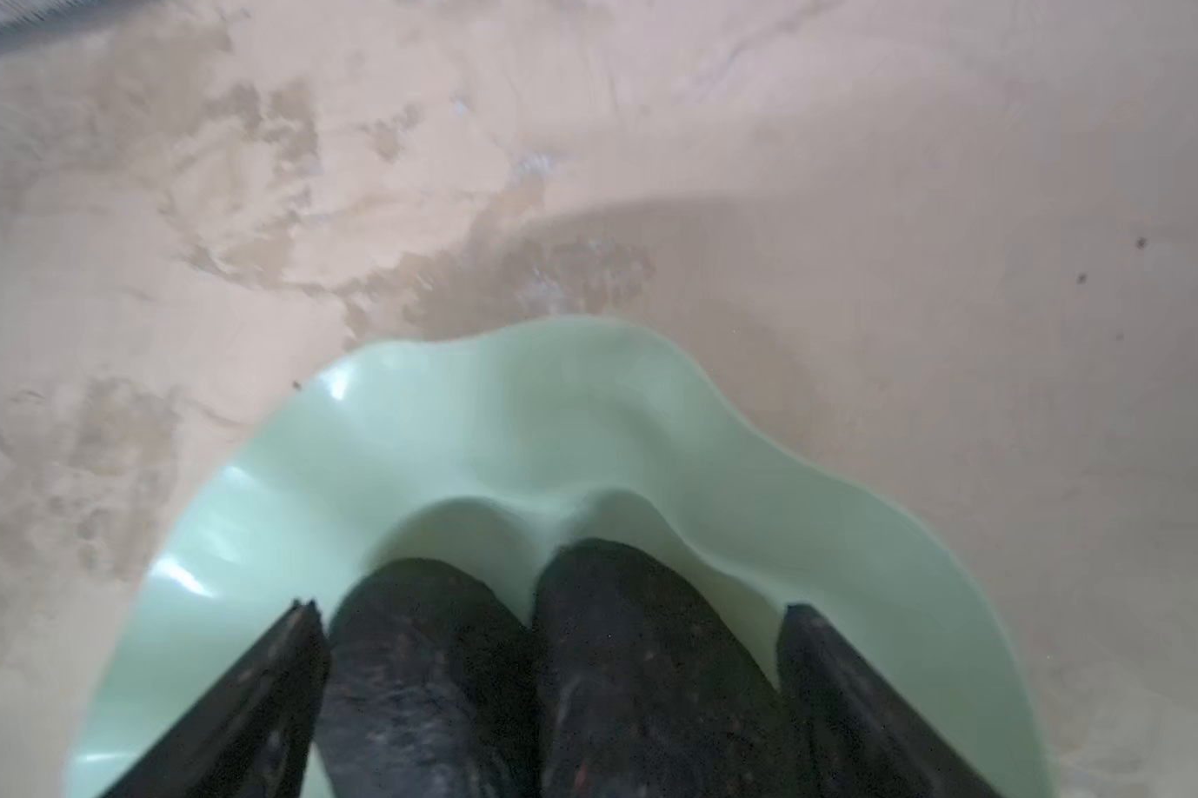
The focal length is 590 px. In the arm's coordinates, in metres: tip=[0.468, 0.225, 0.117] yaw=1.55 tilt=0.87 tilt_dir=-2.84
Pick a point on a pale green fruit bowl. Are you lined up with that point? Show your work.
Pale green fruit bowl: pixel (487, 448)
Going straight down, the gripper lands at: (618, 612)
Gap right in the image ≈ -0.037 m
Gap up in the image ≈ 0.038 m
Image right, in the arm's axes = (cos(yaw), sin(yaw)) = (cos(1.55), sin(1.55)) = (0.021, 1.000)
Image up, in the arm's axes = (-sin(yaw), cos(yaw)) = (-1.000, 0.021)
Move = gap right * image right + gap up * image up = -0.037 * (0.021, 1.000) + 0.038 * (-1.000, 0.021) = (-0.039, -0.036) m
Target = tip + move = (0.468, 0.225) + (-0.039, -0.036) = (0.429, 0.189) m
Length of the move = sqrt((-0.039)^2 + (-0.036)^2) = 0.053 m
Lined up (within 0.02 m)? 0.053 >= 0.02, so no
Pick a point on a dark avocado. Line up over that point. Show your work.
Dark avocado: pixel (429, 701)
Going straight down, the gripper lands at: (618, 612)
Gap right in the image ≈ -0.046 m
Gap up in the image ≈ -0.018 m
Image right, in the arm's axes = (cos(yaw), sin(yaw)) = (cos(1.55), sin(1.55)) = (0.021, 1.000)
Image up, in the arm's axes = (-sin(yaw), cos(yaw)) = (-1.000, 0.021)
Move = gap right * image right + gap up * image up = -0.046 * (0.021, 1.000) + (-0.018) * (-1.000, 0.021) = (0.017, -0.046) m
Target = tip + move = (0.468, 0.225) + (0.017, -0.046) = (0.485, 0.179) m
Length of the move = sqrt(0.017^2 + (-0.046)^2) = 0.049 m
Lined up already (within 0.02 m)? 0.049 >= 0.02, so no
